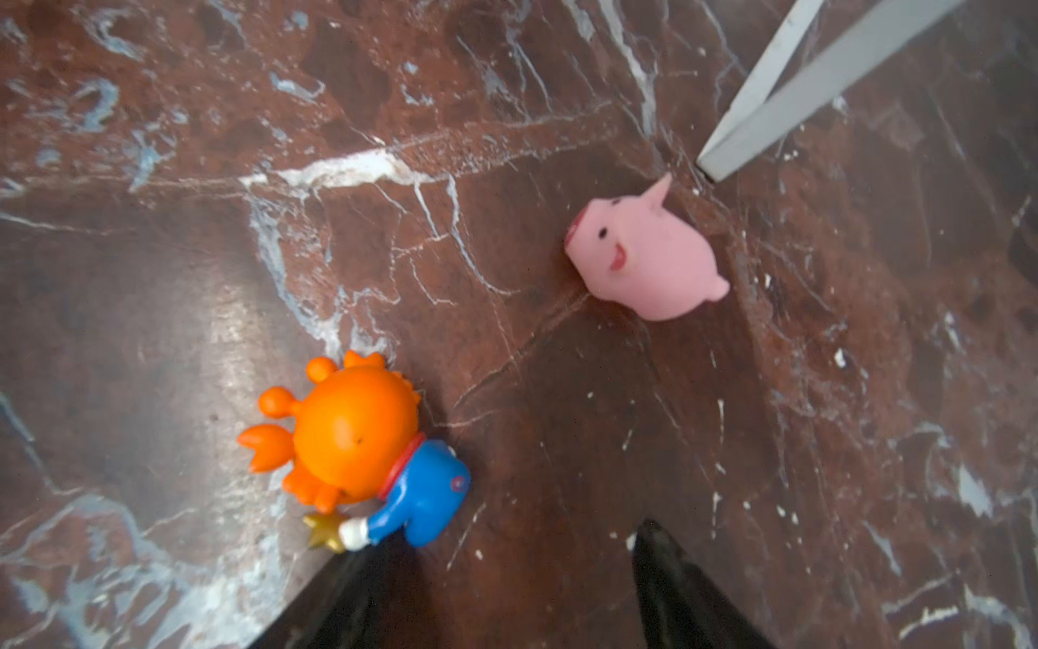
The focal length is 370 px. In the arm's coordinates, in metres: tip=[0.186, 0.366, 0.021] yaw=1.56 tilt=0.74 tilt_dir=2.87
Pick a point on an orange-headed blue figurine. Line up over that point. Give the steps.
Orange-headed blue figurine: pixel (360, 444)
Where the gripper would land: (491, 523)
Gap right in the picture ≈ -0.034 m
Gap up in the picture ≈ 0.023 m
Picture right, in the arm's axes = (cos(yaw), sin(yaw)) = (cos(1.56), sin(1.56)) = (0.011, 1.000)
Picture up, in the arm's axes = (-sin(yaw), cos(yaw)) = (-1.000, 0.011)
Move = gap right · picture right + gap up · picture up = -0.034 · (0.011, 1.000) + 0.023 · (-1.000, 0.011) = (-0.023, -0.034) m
Goal = tip + move = (0.186, 0.366) + (-0.023, -0.034) = (0.163, 0.332) m
Distance to move = √((-0.023)² + (-0.034)²) = 0.041 m
Lined up before moving (within 0.02 m)? 0.041 ≥ 0.02, so no
